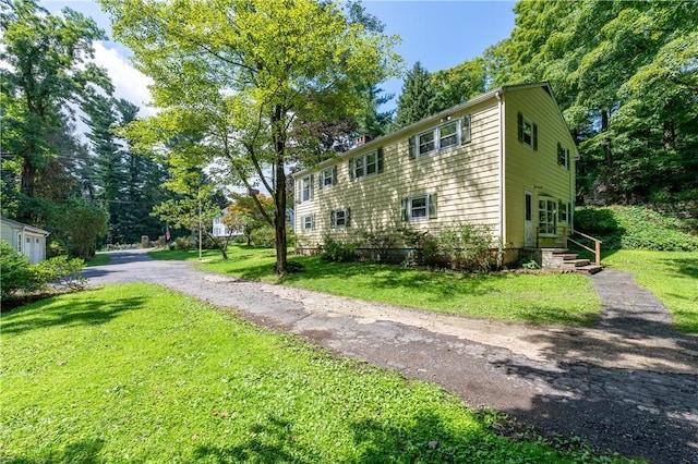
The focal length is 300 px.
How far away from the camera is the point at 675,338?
475cm

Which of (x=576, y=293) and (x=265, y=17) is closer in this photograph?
(x=576, y=293)

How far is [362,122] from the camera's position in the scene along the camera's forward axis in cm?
2998

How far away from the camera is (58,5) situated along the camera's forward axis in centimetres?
2127

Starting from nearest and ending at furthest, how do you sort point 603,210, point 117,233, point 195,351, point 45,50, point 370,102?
point 195,351 < point 603,210 < point 45,50 < point 370,102 < point 117,233

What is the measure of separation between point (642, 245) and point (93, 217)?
3651 centimetres

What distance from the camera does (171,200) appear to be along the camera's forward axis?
21344 millimetres

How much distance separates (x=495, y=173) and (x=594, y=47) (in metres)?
10.9

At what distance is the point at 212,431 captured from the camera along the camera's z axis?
2.66 metres

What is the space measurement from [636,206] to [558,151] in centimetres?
707

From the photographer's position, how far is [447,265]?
11555 millimetres

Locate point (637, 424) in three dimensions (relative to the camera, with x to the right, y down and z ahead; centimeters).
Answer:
(254, 170, 262)

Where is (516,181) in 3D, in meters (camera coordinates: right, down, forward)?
(6.19, -1.87, 10.97)

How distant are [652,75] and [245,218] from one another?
90.6 ft

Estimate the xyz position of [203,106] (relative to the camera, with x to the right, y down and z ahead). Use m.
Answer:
(-5.35, -4.63, 10.91)

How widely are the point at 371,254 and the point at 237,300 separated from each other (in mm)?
8146

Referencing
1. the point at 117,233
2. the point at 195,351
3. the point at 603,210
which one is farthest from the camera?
the point at 117,233

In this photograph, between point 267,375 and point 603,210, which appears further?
point 603,210

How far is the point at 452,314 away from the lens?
20.6ft

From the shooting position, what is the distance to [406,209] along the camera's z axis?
13.8 metres

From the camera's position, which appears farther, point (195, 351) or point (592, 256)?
point (592, 256)

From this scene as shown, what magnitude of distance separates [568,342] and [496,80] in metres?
25.2

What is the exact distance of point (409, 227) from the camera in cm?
1352
